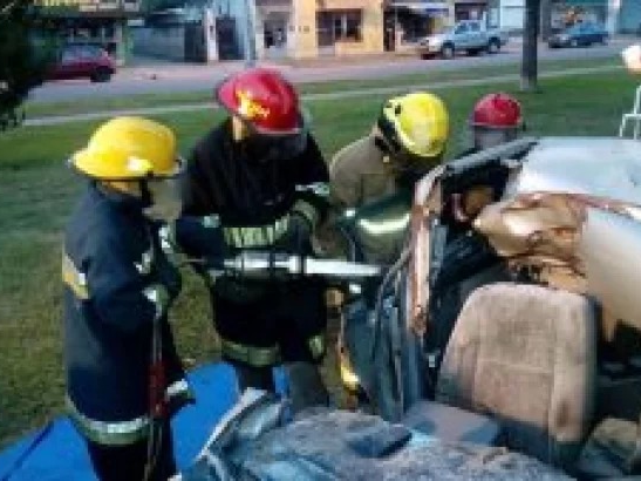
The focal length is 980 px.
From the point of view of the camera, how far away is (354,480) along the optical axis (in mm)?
2118

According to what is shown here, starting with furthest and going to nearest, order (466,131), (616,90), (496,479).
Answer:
(616,90), (466,131), (496,479)

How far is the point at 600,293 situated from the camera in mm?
2618

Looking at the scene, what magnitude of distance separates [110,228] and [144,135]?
326 mm

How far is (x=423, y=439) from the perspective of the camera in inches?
91.2

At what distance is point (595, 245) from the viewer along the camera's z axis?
8.37ft

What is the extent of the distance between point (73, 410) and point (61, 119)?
1626cm

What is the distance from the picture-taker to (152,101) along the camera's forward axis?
21155 millimetres

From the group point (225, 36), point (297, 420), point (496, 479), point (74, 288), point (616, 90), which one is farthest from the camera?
point (225, 36)

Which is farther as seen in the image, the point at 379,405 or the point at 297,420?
the point at 379,405

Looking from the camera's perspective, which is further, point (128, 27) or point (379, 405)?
point (128, 27)

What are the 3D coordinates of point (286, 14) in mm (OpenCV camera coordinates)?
(-1410, -9382, 40888)

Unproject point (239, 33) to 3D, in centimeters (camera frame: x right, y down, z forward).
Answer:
(-334, -856, 4074)

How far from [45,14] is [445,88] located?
797 cm

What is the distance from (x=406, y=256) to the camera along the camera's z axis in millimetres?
3197

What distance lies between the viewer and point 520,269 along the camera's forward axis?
3.28m

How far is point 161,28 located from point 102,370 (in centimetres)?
4466

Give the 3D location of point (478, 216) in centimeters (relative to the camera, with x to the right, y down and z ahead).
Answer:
(52, -8, 320)

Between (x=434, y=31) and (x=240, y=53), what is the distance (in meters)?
8.44

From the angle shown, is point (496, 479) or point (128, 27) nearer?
point (496, 479)

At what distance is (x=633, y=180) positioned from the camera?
310 centimetres

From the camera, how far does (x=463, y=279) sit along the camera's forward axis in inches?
139

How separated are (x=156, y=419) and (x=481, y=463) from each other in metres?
1.65
